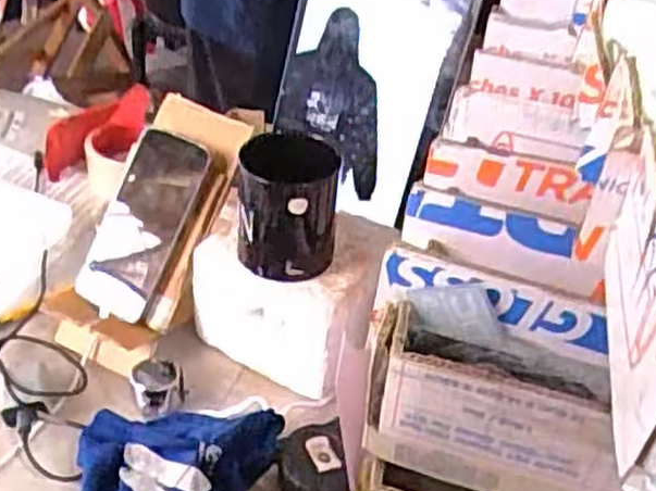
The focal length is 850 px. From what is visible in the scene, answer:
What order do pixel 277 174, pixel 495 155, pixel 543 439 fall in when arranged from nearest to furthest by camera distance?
pixel 543 439, pixel 495 155, pixel 277 174

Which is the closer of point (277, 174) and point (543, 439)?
point (543, 439)

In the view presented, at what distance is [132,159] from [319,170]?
24.2 cm

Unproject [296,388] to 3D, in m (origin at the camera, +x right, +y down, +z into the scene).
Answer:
(-0.029, 0.131, 0.768)

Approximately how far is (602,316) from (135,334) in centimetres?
47.6

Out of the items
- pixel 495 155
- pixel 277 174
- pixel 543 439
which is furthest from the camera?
pixel 277 174

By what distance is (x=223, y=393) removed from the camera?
0.782m

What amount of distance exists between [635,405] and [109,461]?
0.469m

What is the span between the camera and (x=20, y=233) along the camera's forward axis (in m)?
0.897

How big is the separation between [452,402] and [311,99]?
502mm

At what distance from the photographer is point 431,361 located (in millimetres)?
352

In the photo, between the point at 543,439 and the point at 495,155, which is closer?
the point at 543,439

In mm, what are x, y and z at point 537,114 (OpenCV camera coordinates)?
(128, -80, 544)

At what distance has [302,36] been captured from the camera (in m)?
0.910

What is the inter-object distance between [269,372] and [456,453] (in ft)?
1.354

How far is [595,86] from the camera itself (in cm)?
48.3

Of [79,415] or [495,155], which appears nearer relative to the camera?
[495,155]

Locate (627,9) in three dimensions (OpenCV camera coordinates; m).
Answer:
(0.153, -0.121, 0.462)

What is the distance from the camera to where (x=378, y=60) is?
3.013 feet

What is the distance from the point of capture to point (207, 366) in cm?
79.7

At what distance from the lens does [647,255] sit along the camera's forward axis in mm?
320

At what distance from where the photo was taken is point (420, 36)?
87.2cm

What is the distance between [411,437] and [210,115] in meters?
0.464
